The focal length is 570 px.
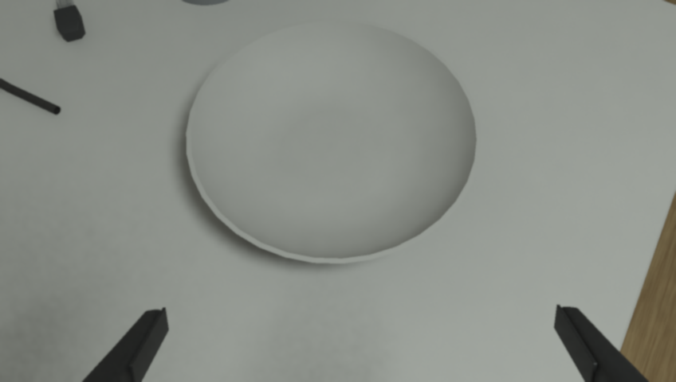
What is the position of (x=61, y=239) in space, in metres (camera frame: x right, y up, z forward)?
(-0.178, -0.032, 0.365)

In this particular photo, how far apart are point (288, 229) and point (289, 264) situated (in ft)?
0.074

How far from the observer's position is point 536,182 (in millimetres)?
385

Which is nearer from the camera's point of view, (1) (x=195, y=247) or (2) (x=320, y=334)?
(2) (x=320, y=334)

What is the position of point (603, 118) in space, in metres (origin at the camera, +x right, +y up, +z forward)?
(0.192, 0.052, 0.410)

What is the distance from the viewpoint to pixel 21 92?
1.354 ft

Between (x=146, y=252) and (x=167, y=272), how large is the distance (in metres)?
0.021

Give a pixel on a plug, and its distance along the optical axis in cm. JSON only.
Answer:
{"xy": [68, 21], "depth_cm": 43.7}

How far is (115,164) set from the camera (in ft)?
1.286

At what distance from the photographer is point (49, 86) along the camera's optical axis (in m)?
0.424

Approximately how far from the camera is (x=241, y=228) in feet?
1.090

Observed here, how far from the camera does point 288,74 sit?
410 millimetres

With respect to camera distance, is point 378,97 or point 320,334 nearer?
point 320,334

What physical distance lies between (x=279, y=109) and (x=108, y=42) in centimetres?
15.5

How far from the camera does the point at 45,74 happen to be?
42.9 centimetres

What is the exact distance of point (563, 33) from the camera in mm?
449

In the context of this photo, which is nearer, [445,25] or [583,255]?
[583,255]

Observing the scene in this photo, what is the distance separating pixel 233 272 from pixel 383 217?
10.0cm
